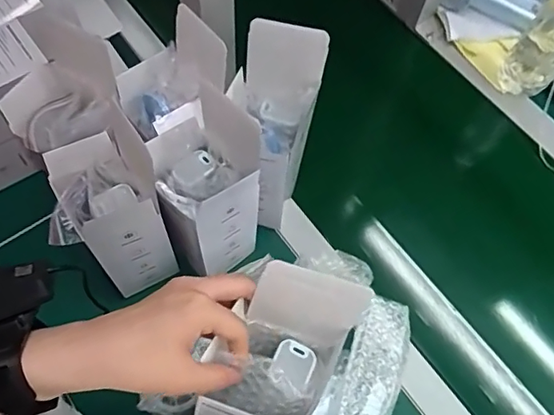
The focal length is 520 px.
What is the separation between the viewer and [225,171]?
46.6 centimetres

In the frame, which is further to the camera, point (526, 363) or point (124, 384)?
point (526, 363)

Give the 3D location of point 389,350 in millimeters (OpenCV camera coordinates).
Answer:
(110, 141, 509)

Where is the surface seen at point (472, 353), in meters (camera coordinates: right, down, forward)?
(0.215, 0.163, 0.581)

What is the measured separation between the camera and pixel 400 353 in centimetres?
51.5

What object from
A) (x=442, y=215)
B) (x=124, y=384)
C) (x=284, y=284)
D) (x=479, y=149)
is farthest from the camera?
(x=442, y=215)

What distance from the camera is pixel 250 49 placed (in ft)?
1.526

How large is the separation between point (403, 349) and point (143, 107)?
0.350 meters

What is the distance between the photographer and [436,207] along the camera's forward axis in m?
1.055

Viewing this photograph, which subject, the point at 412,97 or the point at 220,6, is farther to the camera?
the point at 412,97

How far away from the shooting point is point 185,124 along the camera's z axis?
454 mm

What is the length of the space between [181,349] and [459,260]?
85.1 centimetres

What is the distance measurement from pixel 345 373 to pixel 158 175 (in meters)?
0.259

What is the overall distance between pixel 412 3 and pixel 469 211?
447 mm

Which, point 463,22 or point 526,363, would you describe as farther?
point 526,363

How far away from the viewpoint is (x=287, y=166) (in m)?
0.513

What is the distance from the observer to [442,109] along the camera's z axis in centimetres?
96.7

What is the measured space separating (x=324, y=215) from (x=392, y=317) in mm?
644

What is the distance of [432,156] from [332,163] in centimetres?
19.6

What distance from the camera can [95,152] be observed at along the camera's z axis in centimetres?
45.4

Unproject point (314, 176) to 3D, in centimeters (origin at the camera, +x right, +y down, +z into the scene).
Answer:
(7.9, -6.5, 111.8)

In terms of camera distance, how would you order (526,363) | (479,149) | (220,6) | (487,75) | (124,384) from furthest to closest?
(526,363) → (479,149) → (487,75) → (220,6) → (124,384)

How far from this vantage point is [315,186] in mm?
1129
